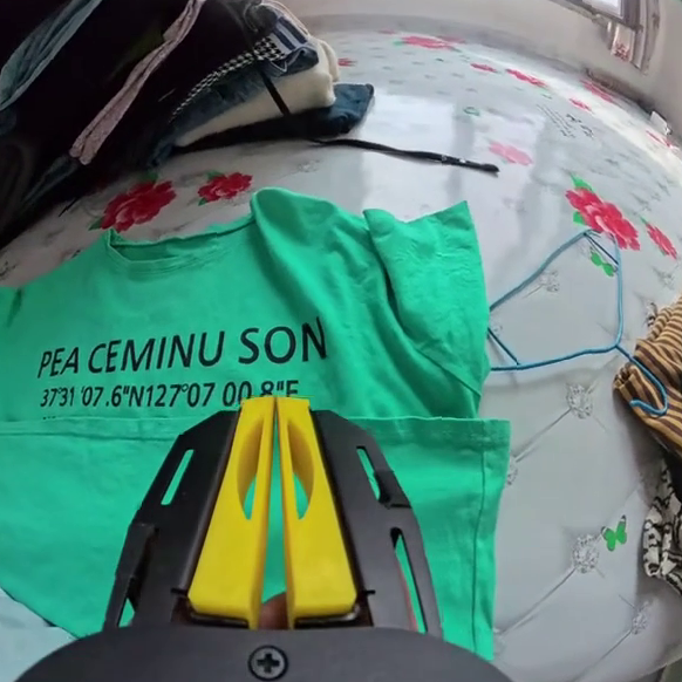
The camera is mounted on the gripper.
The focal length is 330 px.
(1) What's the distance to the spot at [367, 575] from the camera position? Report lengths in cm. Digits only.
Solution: 6
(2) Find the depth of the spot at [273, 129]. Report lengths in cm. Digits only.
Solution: 48
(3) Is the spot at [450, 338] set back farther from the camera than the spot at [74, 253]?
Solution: No.
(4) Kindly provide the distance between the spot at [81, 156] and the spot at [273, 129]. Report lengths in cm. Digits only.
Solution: 33
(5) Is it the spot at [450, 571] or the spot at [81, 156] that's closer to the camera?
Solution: spot at [450, 571]
